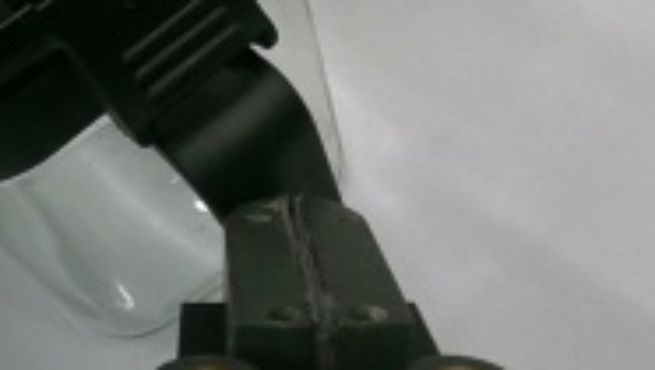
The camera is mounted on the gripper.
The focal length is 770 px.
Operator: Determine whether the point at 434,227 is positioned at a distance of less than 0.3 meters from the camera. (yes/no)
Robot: yes
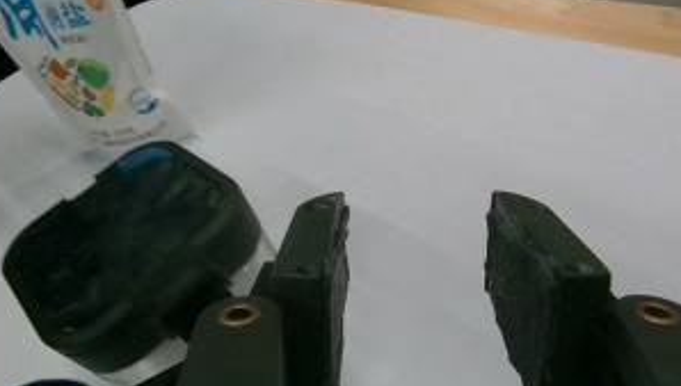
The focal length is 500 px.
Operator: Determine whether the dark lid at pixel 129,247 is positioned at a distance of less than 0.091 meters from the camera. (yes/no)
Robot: no
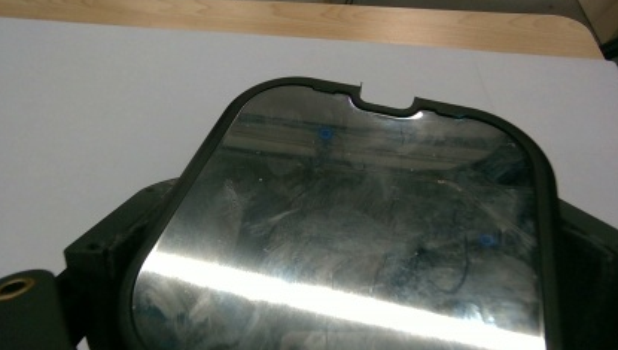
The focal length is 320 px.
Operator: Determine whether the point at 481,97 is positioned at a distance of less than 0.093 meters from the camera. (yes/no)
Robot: no
